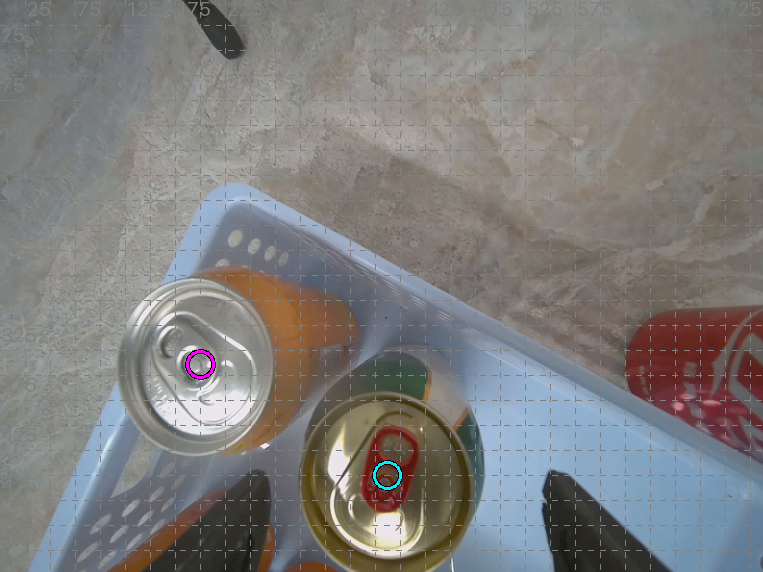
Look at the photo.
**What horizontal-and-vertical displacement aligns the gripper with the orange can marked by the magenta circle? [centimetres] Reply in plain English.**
That's 6.9 centimeters left and 2.3 centimeters up.

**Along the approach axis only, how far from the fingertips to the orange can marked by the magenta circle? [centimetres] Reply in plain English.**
Still 2.4 centimeters.

